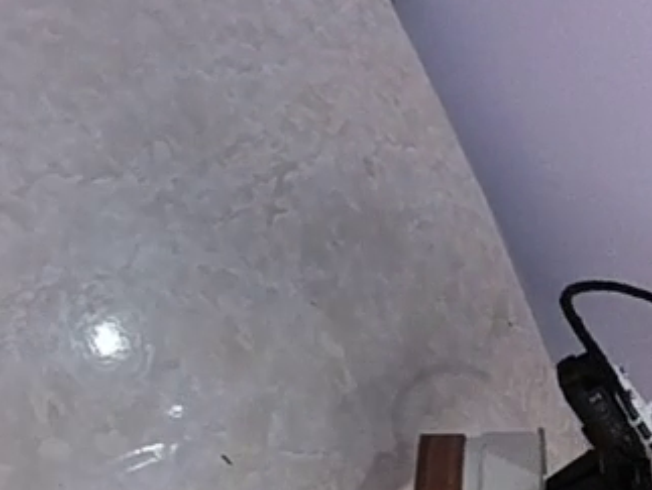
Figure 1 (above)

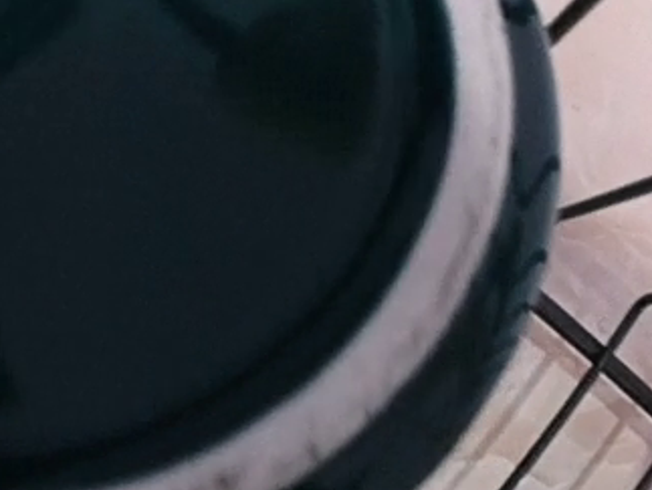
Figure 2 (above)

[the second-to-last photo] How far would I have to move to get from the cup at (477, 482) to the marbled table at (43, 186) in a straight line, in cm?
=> about 31.8 cm
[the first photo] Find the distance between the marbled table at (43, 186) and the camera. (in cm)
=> about 40.4 cm
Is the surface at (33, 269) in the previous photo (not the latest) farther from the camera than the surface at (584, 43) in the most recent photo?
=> yes
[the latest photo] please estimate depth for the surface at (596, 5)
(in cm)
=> about 17.1 cm
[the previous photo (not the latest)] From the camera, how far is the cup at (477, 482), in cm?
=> about 41.2 cm
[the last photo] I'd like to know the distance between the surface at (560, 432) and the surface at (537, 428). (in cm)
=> about 0.6 cm
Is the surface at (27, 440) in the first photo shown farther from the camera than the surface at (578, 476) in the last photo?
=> yes
